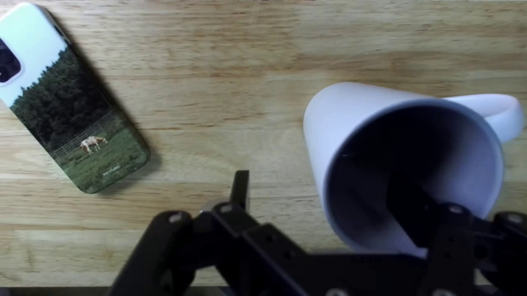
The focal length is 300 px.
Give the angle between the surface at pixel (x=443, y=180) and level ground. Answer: 85°.
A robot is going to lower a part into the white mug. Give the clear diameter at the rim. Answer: 0.079 m.
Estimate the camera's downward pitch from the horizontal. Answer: 71°.
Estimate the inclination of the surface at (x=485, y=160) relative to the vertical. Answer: 11°.
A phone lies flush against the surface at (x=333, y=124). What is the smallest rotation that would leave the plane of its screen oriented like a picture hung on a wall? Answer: 3°.
